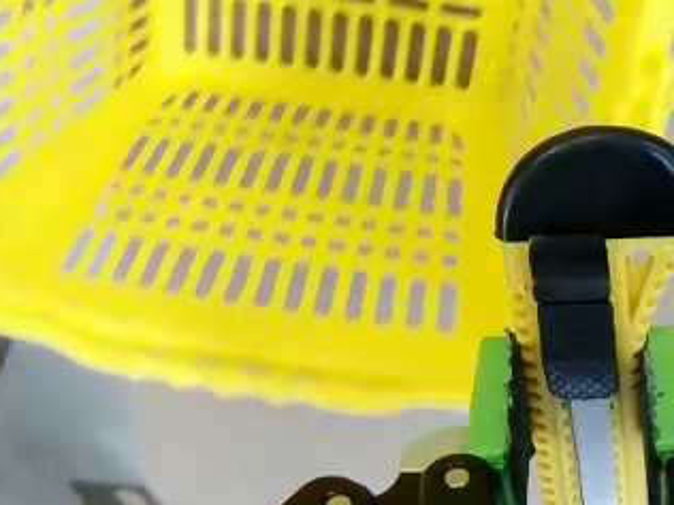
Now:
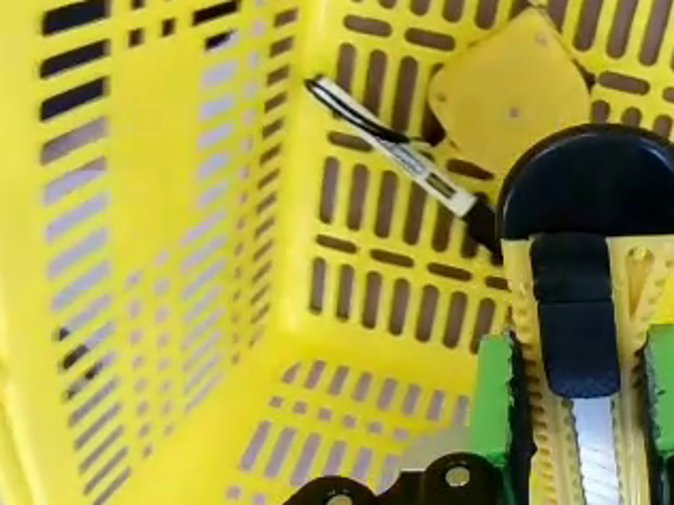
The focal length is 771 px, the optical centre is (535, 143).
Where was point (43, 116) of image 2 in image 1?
out of view
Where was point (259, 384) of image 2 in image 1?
[139, 107]
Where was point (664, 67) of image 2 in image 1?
out of view
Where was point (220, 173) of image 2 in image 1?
out of view
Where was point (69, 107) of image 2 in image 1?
out of view
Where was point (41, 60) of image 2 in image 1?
out of view
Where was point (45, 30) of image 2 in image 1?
out of view
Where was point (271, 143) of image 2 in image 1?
out of view
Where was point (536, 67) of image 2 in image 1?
out of view
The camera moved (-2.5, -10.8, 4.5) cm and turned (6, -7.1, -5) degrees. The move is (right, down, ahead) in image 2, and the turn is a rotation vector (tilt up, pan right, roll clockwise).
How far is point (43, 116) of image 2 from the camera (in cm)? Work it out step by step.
In image 1: out of view, so can't triangulate
Estimated depth ≈ 16.9 cm
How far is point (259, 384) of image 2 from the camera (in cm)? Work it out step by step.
In image 1: (139, 107)
Lens distortion: too large to triangulate
Estimated depth ≈ 33.5 cm
